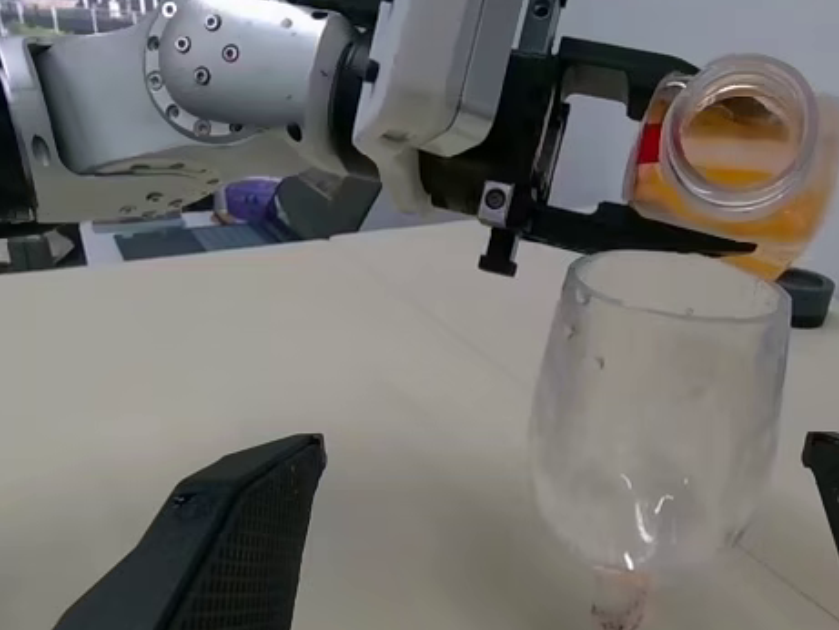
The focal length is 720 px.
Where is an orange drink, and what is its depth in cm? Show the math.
Position in the image: (736, 170)
Opposite edges: (648, 107), (830, 198)
Span in pixels = sqrt((830 - 648)**2 + (198 - 107)**2) = 203 px
Physical span ~ 5.9 cm
Distance from the camera = focal length * physical span / span in pixels = 720 * 5.9 / 203 = 20.9 cm
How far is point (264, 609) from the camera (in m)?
0.08
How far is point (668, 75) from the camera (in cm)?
21.2
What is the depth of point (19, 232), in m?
0.25
